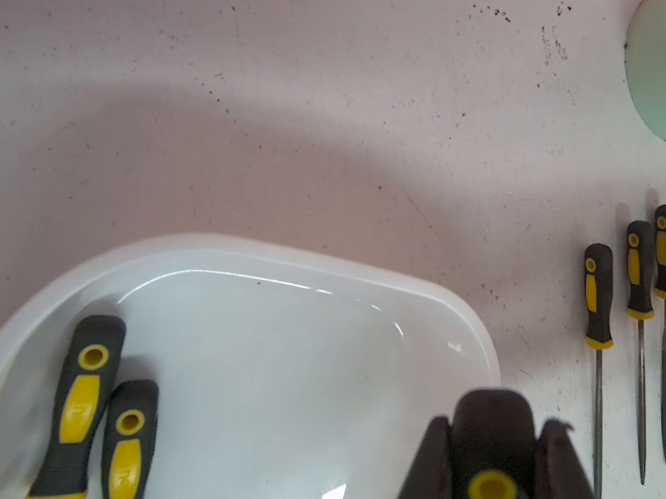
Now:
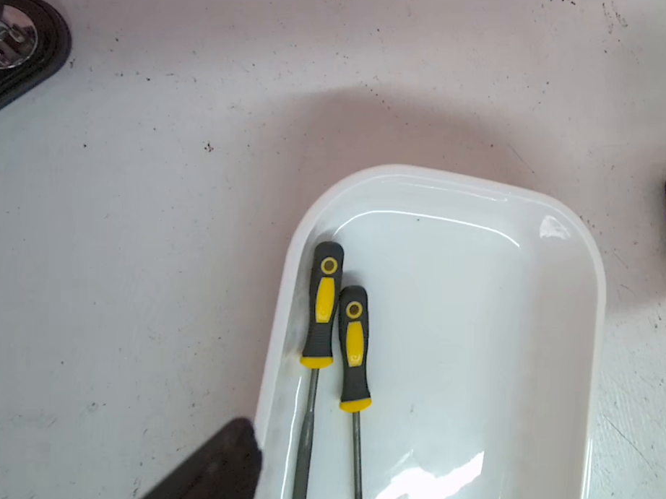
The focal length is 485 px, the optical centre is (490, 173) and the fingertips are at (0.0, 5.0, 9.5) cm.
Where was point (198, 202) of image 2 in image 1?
out of view
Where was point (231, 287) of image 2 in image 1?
out of view
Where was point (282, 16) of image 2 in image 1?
out of view
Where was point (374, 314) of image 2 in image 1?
[168, 420]
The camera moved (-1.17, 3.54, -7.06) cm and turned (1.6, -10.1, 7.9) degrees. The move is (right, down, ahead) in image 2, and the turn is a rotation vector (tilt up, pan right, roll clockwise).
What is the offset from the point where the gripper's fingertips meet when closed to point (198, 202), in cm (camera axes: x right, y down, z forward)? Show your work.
Same point in image 1: out of view, so can't triangulate
Depth ≈ 25.6 cm
Right of the camera ≈ -15.5 cm
Down from the camera ≈ 1.4 cm
From the fingertips = (right, down, depth) - fingertips = (-15.5, 1.4, 25.6) - (0.0, 5.0, 9.5) = (-15.5, -3.6, 16.1) cm
Would closing now pinch that exact spot? no
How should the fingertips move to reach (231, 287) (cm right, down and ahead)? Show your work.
Same point in image 1: out of view, so can't triangulate
Depth ≈ 25.8 cm
Right of the camera ≈ -13.8 cm
Down from the camera ≈ 5.7 cm
From the fingertips = (right, down, depth) - fingertips = (-13.8, 5.7, 25.8) - (0.0, 5.0, 9.5) = (-13.8, 0.7, 16.3) cm
Would closing now pinch that exact spot? no
